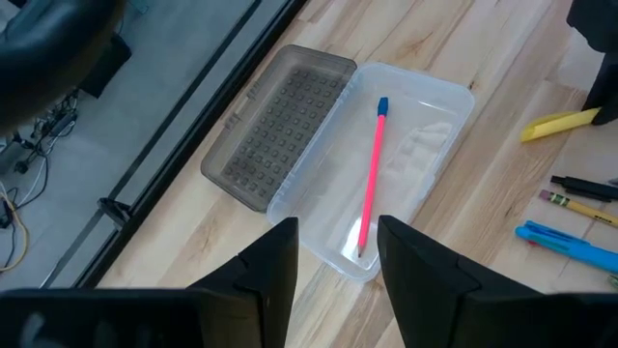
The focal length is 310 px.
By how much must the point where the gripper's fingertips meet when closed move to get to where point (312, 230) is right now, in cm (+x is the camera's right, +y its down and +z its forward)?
(-0.9, 4.0, 23.9)

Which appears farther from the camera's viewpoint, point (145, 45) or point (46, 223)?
point (145, 45)

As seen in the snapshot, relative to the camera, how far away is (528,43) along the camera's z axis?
333mm

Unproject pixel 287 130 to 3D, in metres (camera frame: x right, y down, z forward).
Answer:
(-0.032, -0.061, 0.414)

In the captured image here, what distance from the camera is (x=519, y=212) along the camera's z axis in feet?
0.92

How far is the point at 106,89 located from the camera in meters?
2.53

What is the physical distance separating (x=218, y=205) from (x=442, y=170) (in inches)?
11.06

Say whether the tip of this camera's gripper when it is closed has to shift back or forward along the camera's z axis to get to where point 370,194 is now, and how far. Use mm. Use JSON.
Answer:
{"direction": "forward", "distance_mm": 219}

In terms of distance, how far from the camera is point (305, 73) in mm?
439

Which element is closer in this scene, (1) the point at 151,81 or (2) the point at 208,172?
(2) the point at 208,172

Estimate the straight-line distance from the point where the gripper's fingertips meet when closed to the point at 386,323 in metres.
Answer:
0.22

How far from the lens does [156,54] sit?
242.1 cm

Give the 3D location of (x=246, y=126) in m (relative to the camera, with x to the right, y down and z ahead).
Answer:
(-0.090, -0.071, 0.437)

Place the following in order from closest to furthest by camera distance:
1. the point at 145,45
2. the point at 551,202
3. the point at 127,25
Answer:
the point at 551,202 < the point at 145,45 < the point at 127,25

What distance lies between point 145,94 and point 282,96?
224.6 centimetres

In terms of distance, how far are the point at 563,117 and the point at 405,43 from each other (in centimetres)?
19.7

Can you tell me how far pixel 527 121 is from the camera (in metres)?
0.30

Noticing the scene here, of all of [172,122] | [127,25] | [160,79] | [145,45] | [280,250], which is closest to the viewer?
[280,250]

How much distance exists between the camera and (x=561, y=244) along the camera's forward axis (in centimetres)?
24.9

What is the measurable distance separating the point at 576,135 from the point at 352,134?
214 mm

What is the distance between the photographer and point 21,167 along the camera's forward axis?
251.3 cm

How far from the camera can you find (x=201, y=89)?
204.7cm

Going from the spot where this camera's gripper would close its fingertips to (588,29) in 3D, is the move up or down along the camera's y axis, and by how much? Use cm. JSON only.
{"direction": "up", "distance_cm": 11.6}

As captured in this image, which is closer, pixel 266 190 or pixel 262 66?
pixel 266 190

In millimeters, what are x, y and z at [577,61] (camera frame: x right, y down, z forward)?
(264, -115, 307)

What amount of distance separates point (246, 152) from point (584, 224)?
0.37 m

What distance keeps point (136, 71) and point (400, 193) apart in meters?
2.73
